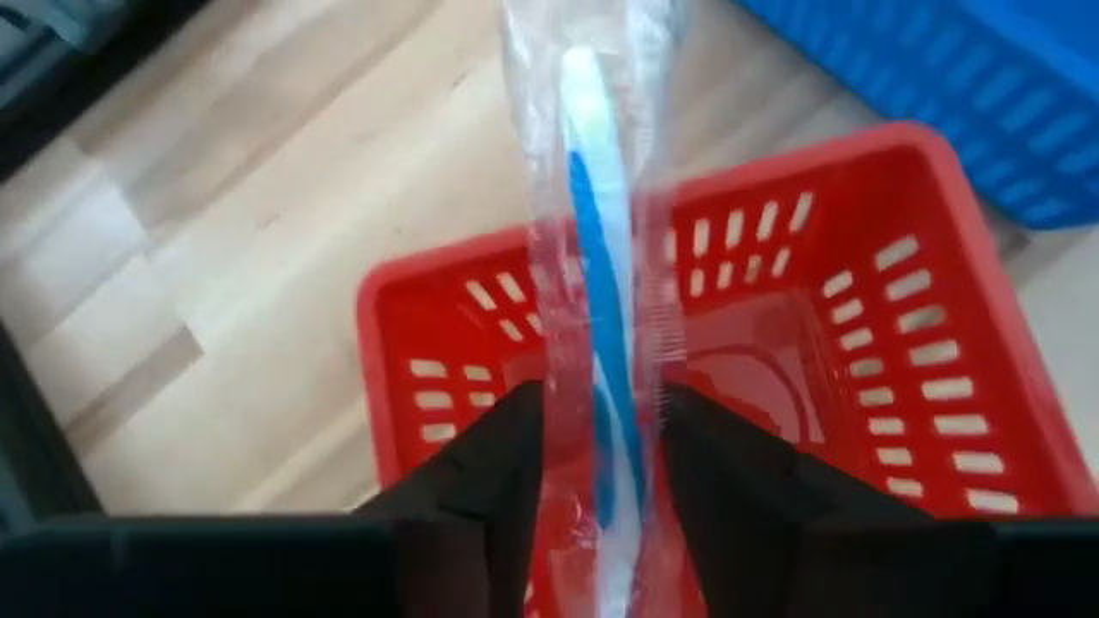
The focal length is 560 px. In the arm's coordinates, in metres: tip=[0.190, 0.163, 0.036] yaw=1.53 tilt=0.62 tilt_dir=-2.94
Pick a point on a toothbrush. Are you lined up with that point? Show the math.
Toothbrush: at (593, 151)
Where the gripper would land if it went straight down: (605, 411)
Gap right in the image ~ 0.003 m
Gap up in the image ~ 0.034 m
Image right, in the arm's axes = (cos(yaw), sin(yaw)) = (cos(1.53), sin(1.53)) = (0.041, 0.999)
Image up, in the arm's axes = (-sin(yaw), cos(yaw)) = (-0.999, 0.041)
Move = gap right * image right + gap up * image up = 0.003 * (0.041, 0.999) + 0.034 * (-0.999, 0.041) = (-0.034, 0.004) m
New position = tip + move = (0.190, 0.163) + (-0.034, 0.004) = (0.156, 0.167) m
Length of the move = sqrt((-0.034)**2 + 0.004**2) = 0.034 m
Lined up (within 0.02 m)? 0.034 >= 0.02, so no
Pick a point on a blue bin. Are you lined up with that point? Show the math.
Blue bin: at (979, 67)
Where the gripper would land if it went straight down: (605, 411)
Gap right in the image ~ 0.077 m
Gap up in the image ~ 0.066 m
Image right, in the arm's axes = (cos(yaw), sin(yaw)) = (cos(1.53), sin(1.53)) = (0.041, 0.999)
Image up, in the arm's axes = (-sin(yaw), cos(yaw)) = (-0.999, 0.041)
Move = gap right * image right + gap up * image up = 0.077 * (0.041, 0.999) + 0.066 * (-0.999, 0.041) = (-0.063, 0.080) m
New position = tip + move = (0.190, 0.163) + (-0.063, 0.080) = (0.127, 0.243) m
Length of the move = sqrt((-0.063)**2 + 0.080**2) = 0.102 m
Lined up (within 0.02 m)? 0.102 >= 0.02, so no
